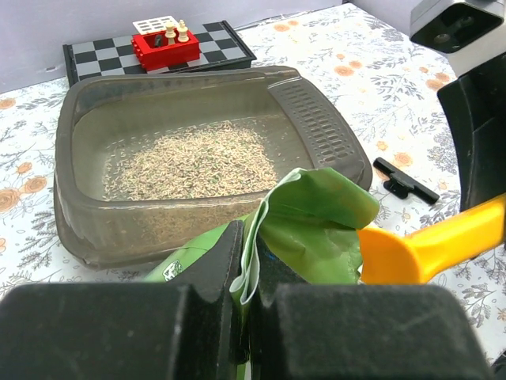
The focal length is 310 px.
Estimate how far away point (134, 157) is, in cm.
44.6
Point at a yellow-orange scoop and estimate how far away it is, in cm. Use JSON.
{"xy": [396, 260], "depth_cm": 17.2}
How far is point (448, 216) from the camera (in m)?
0.418
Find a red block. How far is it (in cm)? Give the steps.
Position in the image: (153, 58)
Opposite edges: (135, 53), (198, 44)
Apparent size = √((198 - 135)² + (53 - 44)²) = 64 px
True size ≈ 10.8 cm
Depth = focal length · true size / apparent size = 310 · 10.8 / 64 = 52.3 cm
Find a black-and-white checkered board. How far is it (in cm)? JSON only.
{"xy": [109, 55], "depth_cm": 53.8}
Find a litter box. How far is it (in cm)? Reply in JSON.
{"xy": [115, 118], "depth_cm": 43.9}
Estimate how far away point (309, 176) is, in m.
0.129
